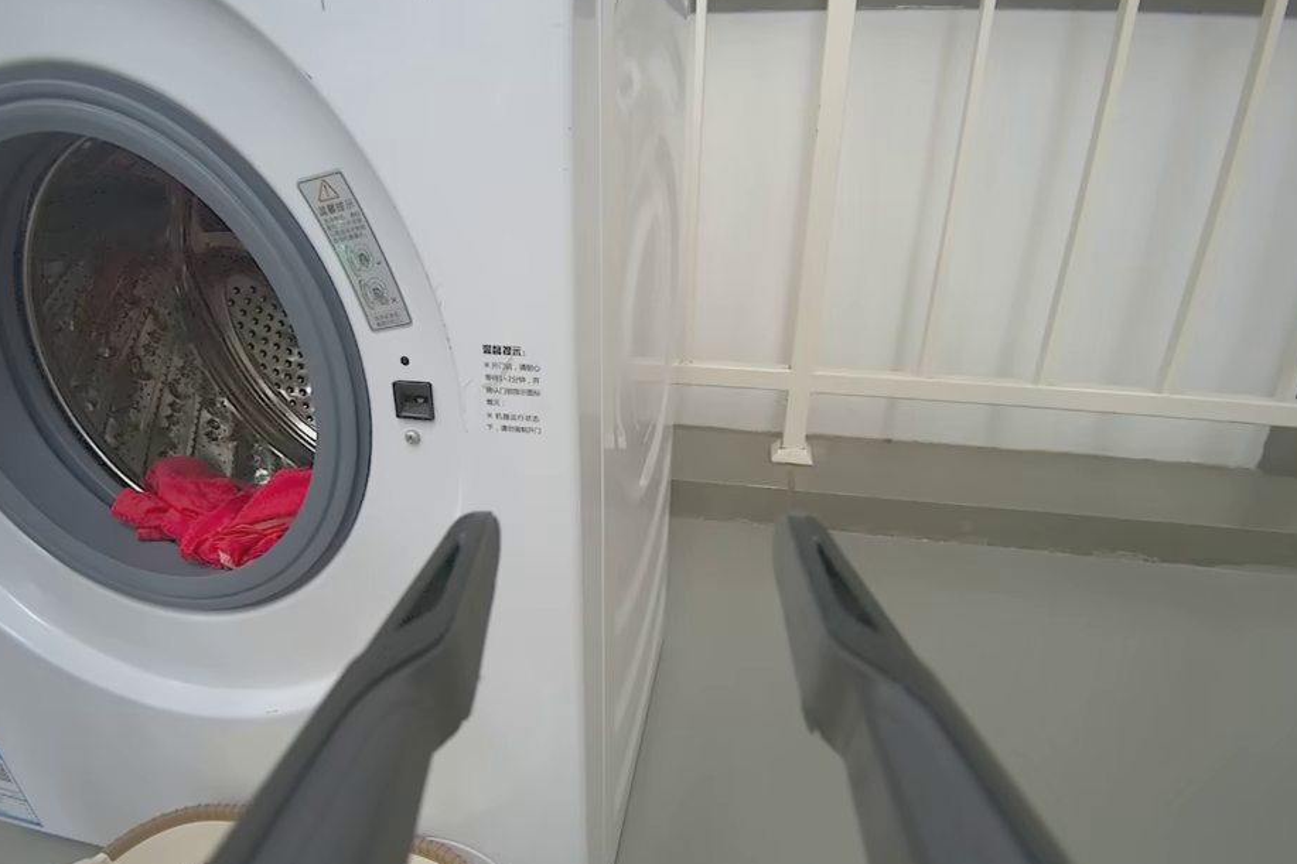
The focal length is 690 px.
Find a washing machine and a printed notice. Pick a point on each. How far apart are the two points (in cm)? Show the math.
Washing machine: pixel (197, 183), depth ~ 34.7 cm
Printed notice: pixel (511, 383), depth ~ 34.0 cm
Difference across the image ~ 19.1 cm
Depth difference = 34.7 - 34.0 = 0.7 cm
Distance = sqrt(difference across the image**2 + depth difference**2) = sqrt(19.1**2 + 0.7**2) = 19.1 cm
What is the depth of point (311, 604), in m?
0.452
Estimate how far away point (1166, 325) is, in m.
1.113
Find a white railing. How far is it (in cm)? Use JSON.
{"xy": [801, 381], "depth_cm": 120.7}
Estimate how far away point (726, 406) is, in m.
1.348
